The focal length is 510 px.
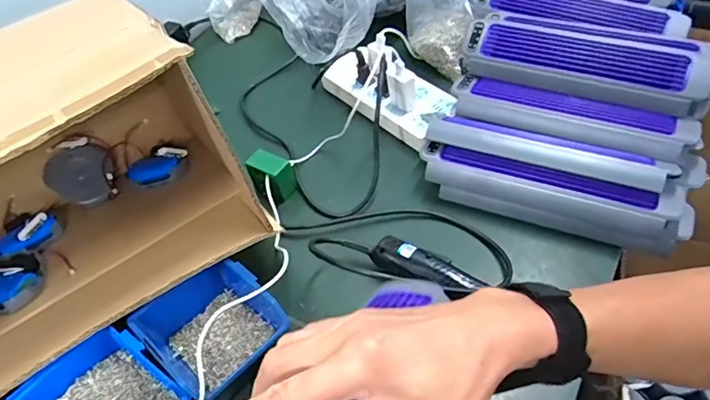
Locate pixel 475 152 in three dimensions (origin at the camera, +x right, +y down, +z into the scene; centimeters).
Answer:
(14.8, -5.8, 60.9)

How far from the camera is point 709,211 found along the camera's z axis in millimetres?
946

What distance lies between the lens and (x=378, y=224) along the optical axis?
635 millimetres

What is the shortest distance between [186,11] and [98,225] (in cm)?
44.5

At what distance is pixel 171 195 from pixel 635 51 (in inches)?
24.47

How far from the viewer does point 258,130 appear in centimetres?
78.3

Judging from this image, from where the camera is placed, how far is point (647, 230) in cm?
53.5

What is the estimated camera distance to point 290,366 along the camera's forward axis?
282 millimetres

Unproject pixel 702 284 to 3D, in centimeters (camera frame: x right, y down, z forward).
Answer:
(23.7, 5.8, 32.6)

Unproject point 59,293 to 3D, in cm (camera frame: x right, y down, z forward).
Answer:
(-32.0, 10.2, 58.0)

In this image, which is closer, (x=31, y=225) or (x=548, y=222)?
(x=548, y=222)

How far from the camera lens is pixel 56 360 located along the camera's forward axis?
0.495 m

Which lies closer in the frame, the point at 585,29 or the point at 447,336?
the point at 447,336

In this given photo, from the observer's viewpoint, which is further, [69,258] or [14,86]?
[69,258]

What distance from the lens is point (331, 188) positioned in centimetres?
68.0

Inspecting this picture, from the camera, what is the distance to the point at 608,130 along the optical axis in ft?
1.969

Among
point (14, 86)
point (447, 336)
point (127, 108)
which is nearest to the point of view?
point (447, 336)

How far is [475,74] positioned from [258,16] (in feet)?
1.603

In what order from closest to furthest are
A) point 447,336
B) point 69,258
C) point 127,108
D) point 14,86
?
point 447,336, point 14,86, point 69,258, point 127,108

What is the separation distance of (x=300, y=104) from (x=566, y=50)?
0.403 metres

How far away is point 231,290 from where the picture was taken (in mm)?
591

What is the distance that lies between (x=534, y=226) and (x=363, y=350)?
0.405 meters

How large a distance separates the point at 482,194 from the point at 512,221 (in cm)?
4.9
